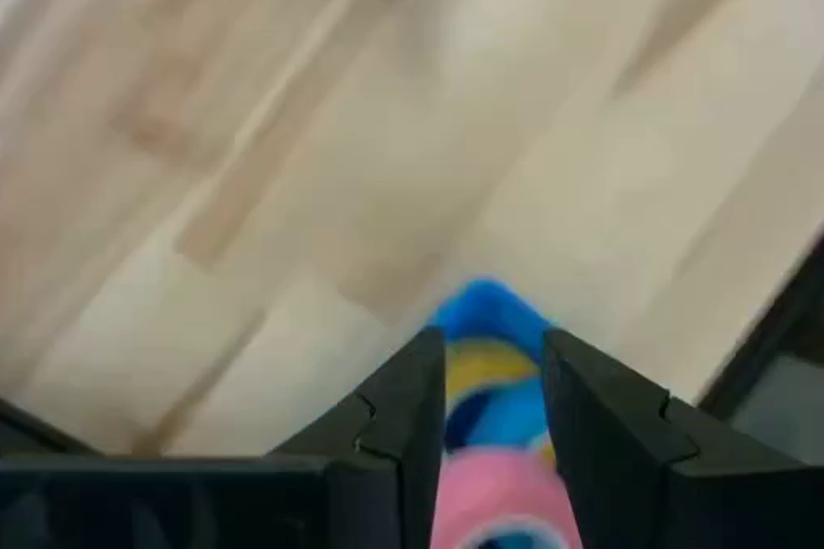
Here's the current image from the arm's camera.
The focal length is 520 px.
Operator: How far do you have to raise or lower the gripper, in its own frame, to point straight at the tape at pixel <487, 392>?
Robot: 5.9 centimetres down.
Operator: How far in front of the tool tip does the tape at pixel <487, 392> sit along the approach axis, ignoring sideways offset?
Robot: Approximately 7.5 centimetres.
